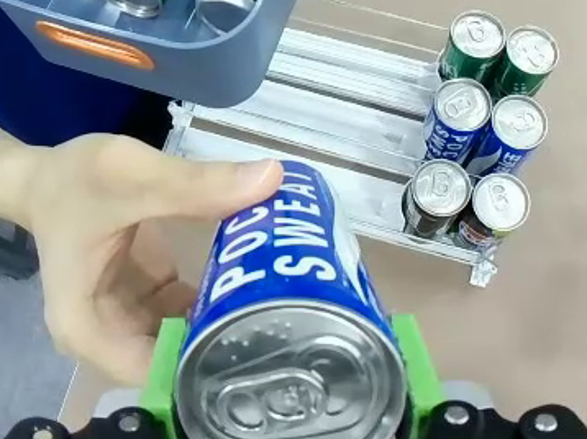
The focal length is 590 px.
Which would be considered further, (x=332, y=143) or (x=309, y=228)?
(x=332, y=143)

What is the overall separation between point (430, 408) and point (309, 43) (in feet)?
2.008

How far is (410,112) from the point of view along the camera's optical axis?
2.100 ft

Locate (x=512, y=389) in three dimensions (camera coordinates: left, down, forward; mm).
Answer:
(-225, 179, 568)

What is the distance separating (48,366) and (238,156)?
1.154 meters

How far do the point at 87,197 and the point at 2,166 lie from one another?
0.083 metres

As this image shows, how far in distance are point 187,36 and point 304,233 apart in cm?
26.3

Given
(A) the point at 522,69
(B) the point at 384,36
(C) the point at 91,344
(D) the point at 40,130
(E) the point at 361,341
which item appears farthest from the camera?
(B) the point at 384,36

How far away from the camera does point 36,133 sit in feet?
1.993

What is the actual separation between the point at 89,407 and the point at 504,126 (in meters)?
0.504

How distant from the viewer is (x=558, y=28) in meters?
0.658

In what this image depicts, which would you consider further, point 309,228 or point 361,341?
point 309,228

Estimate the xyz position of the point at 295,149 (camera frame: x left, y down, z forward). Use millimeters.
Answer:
(-3, -76, 641)

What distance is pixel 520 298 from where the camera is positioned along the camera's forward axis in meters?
0.589

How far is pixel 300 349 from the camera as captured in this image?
0.382 feet

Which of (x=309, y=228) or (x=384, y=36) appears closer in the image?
(x=309, y=228)

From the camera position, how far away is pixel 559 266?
1.947 ft

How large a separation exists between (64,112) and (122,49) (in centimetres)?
33.9

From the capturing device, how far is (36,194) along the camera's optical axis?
0.253 meters

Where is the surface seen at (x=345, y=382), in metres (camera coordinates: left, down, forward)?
(-0.011, 0.034, 0.118)

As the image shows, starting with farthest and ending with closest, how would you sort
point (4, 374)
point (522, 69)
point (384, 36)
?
point (4, 374) > point (384, 36) > point (522, 69)

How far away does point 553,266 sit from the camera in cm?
59.4

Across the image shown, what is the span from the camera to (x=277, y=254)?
13.9 cm
